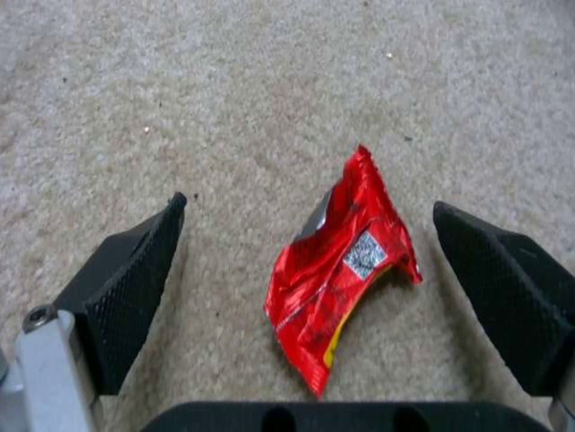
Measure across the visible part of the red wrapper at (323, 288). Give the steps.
Physical span: about 6.5 cm
Edge pixels: (278, 341), (394, 208)
Span in the image = sqrt((394 - 278)^2 + (341 - 208)^2) = 176 px
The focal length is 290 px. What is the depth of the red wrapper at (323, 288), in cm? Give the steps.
Depth = focal length * physical span / span in the image = 290 * 6.5 / 176 = 10.7 cm
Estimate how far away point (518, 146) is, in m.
0.159
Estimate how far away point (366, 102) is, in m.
0.174
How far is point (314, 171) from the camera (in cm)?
15.0
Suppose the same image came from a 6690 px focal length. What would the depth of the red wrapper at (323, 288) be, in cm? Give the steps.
Depth = focal length * physical span / span in the image = 6690 * 6.5 / 176 = 247.1 cm
